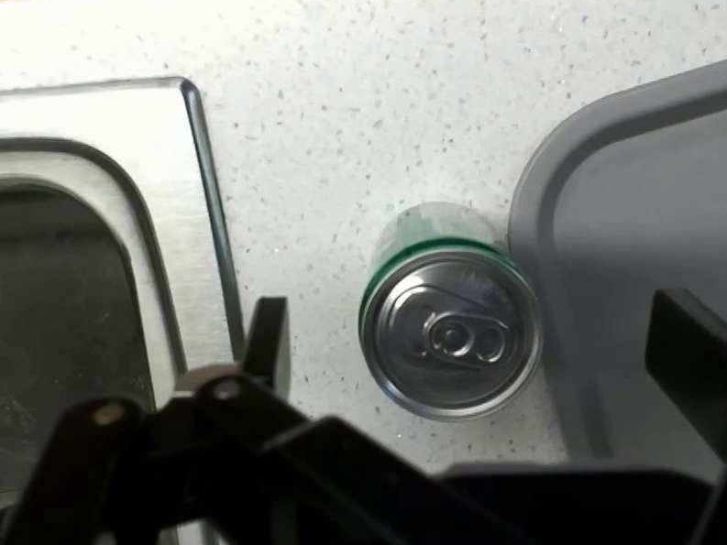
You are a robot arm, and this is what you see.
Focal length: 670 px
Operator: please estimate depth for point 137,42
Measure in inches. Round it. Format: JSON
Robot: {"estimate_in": 11}
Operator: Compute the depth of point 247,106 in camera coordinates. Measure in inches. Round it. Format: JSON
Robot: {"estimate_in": 11}
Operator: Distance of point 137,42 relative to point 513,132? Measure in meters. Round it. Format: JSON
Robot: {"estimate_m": 0.17}
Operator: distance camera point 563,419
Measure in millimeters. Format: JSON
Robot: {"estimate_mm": 295}
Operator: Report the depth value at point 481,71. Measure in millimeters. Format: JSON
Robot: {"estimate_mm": 282}
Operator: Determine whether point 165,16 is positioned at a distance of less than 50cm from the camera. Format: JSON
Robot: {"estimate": true}
